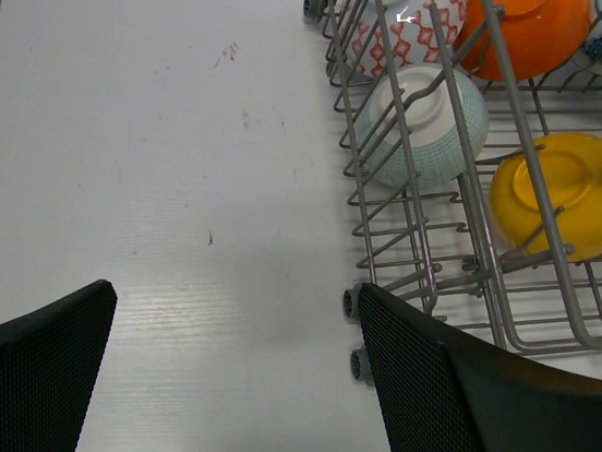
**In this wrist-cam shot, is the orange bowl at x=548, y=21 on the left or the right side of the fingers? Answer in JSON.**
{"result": "right"}

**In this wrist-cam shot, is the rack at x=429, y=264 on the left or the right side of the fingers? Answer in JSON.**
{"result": "right"}

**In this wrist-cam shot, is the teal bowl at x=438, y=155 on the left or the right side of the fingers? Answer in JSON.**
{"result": "right"}

